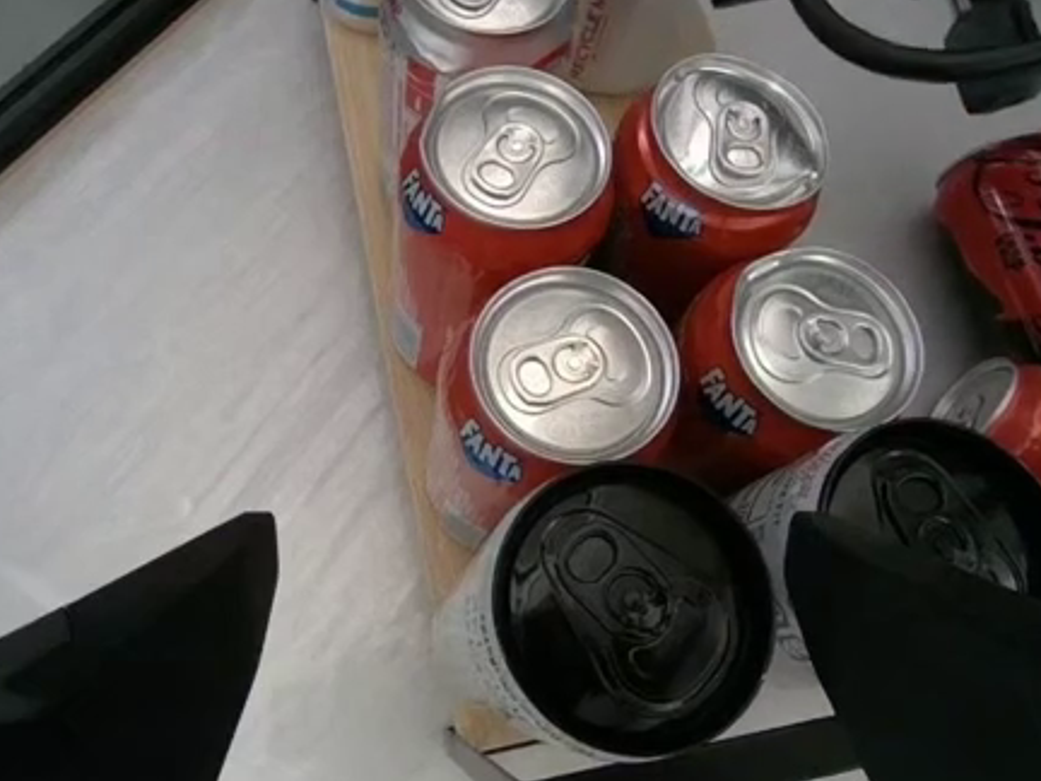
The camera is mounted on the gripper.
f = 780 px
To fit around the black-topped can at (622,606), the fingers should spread fifty-four millimetres.
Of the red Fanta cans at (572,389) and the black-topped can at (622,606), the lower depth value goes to the black-topped can.
